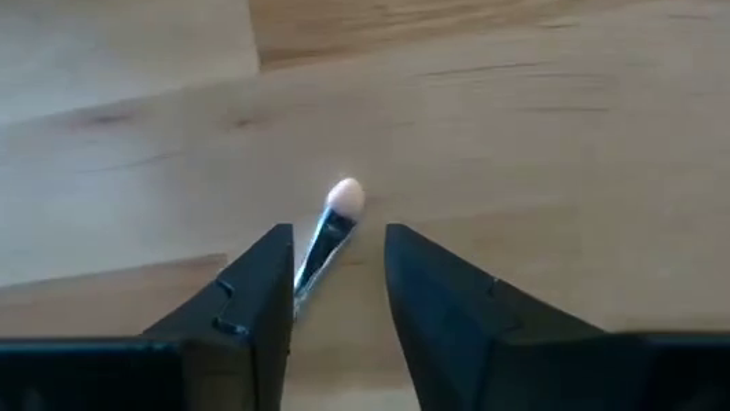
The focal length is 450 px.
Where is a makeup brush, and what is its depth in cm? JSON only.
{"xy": [345, 198], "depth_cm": 11.5}
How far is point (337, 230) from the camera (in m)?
0.115
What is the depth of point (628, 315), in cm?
11.4
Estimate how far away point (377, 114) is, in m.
0.111
